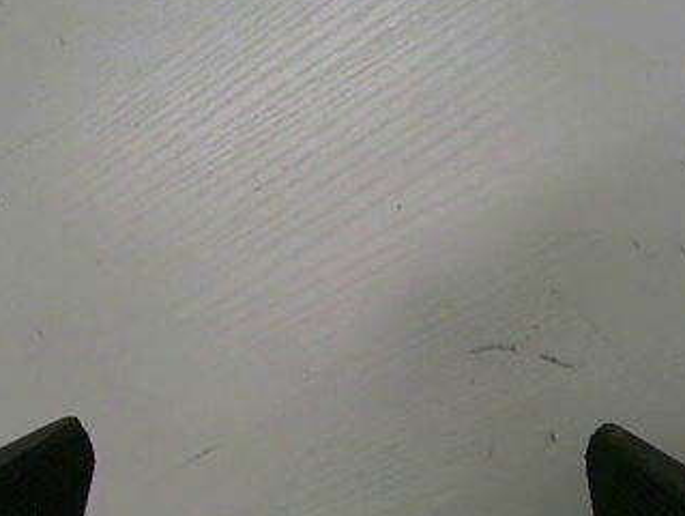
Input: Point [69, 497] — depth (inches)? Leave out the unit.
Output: 5.5
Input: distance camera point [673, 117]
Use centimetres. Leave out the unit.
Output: 26.9
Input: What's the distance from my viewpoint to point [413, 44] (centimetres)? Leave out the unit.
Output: 28.6
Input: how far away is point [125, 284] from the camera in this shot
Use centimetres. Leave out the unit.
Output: 31.0
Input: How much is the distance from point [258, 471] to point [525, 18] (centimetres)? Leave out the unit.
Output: 18.1
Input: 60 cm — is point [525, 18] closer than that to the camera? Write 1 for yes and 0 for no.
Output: 1
